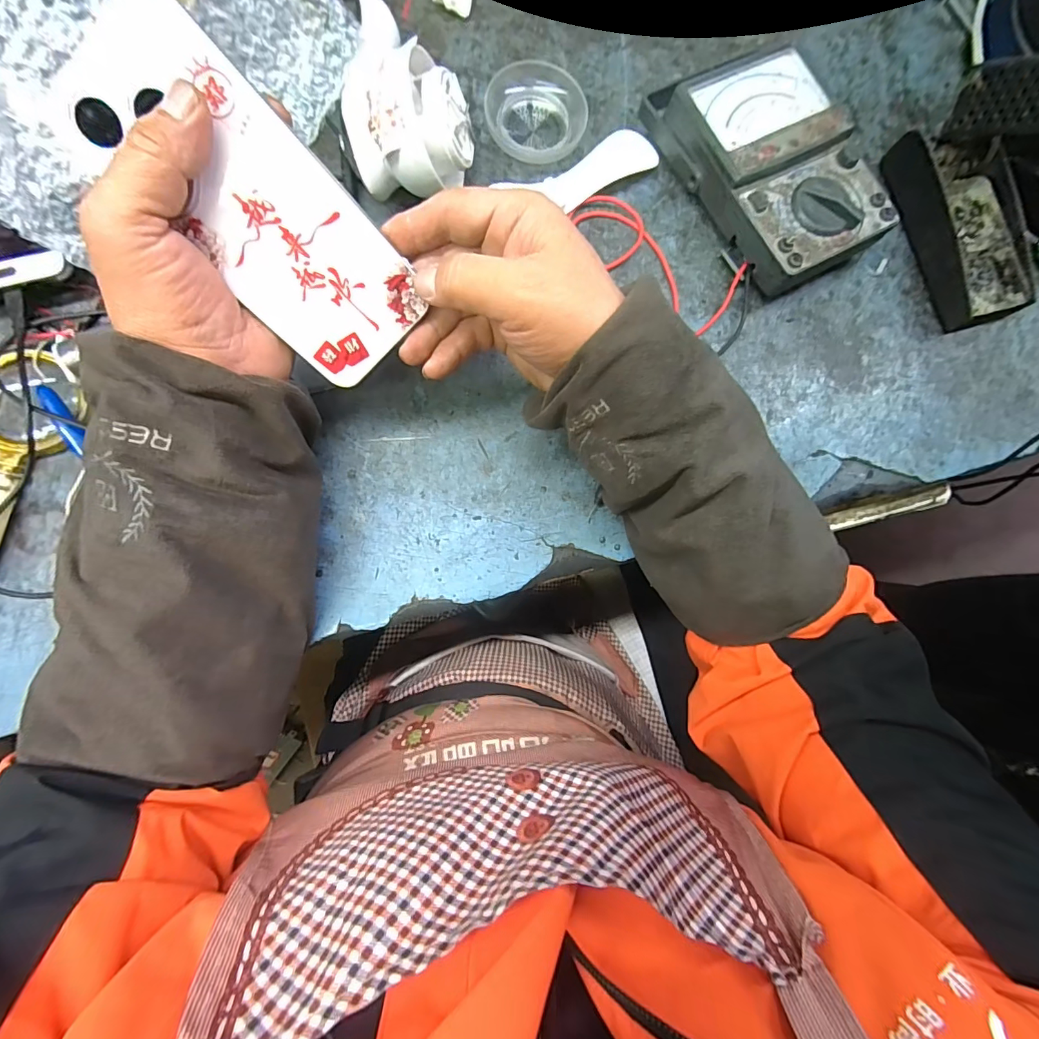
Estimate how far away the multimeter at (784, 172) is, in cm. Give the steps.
Opposite edges: (709, 70), (838, 267)
True size ≈ 18.4 cm
Size in the image = √((838 − 709)² + (267 − 70)²) = 235 px
Focal length ≈ 460 px
Distance = focal length × true size / size in the image = 460 × 18.4 / 235 = 36.0 cm
